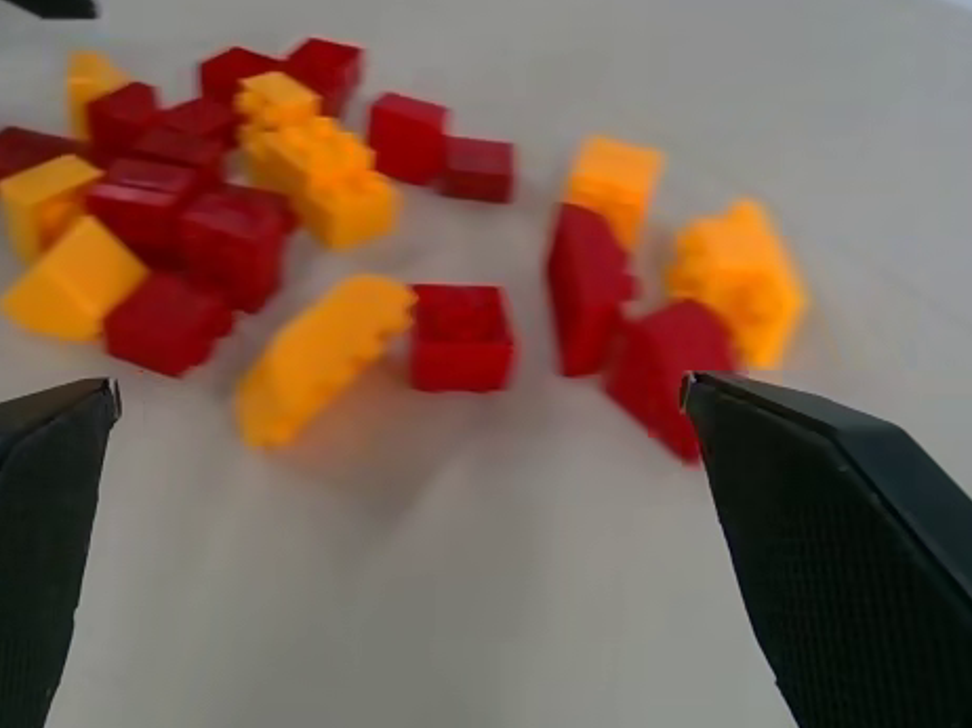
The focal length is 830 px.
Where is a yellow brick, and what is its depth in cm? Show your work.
Position in the image: (333, 337)
Opposite edges: (240, 426), (396, 282)
Apparent span = √((396 − 240)² + (426 − 282)²) = 212 px
Real span ≈ 6.5 cm
Depth = focal length × real span ÷ apparent span = 830 × 6.5 ÷ 212 = 25.4 cm
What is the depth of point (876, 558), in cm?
6.6
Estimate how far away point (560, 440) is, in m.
0.254
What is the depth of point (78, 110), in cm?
34.3
